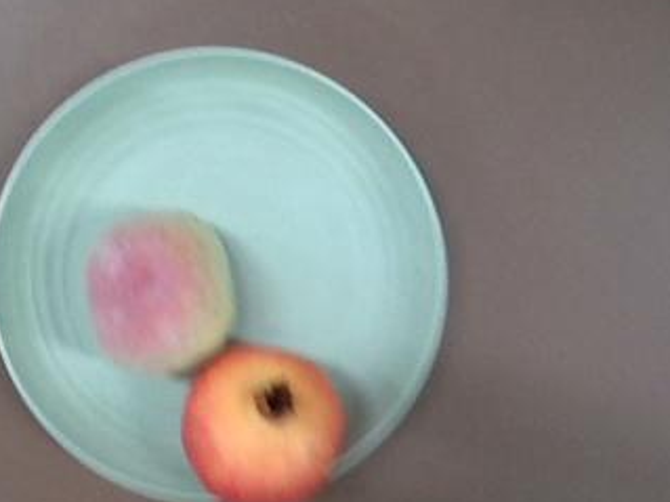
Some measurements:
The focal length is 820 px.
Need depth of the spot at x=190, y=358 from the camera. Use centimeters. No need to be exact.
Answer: It's roughly 37 cm from the lens.
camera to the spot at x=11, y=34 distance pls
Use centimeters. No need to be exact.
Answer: Roughly 40 cm.
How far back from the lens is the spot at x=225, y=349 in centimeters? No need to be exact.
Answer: I'd say 42 cm.
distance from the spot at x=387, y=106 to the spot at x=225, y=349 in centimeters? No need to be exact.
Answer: roughly 15 cm
